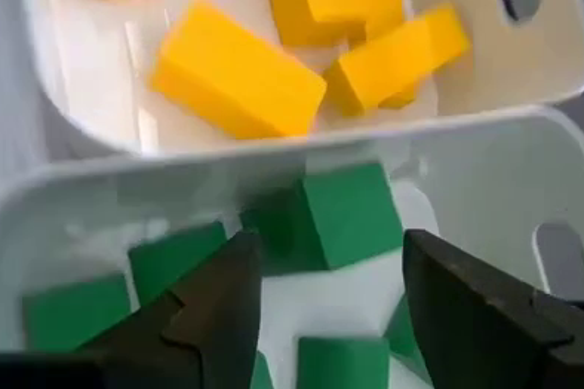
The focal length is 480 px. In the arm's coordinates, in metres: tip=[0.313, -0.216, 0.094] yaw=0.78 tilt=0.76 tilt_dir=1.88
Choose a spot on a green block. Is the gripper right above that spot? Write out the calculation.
Green block: at (344, 363)
Going straight down, the gripper lands at: (220, 277)
Gap right in the image ≈ 0.043 m
Gap up in the image ≈ -0.031 m
Image right, in the arm's axes = (cos(yaw), sin(yaw)) = (cos(0.78), sin(0.78)) = (0.711, 0.703)
Image up, in the arm's axes = (-sin(yaw), cos(yaw)) = (-0.703, 0.711)
Move = gap right * image right + gap up * image up = 0.043 * (0.711, 0.703) + (-0.031) * (-0.703, 0.711) = (0.052, 0.008) m
New position = tip + move = (0.313, -0.216) + (0.052, 0.008) = (0.365, -0.208) m
Distance to move = sqrt(0.052^2 + 0.008^2) = 0.053 m
Lined up (within 0.02 m)? 0.053 >= 0.02, so no
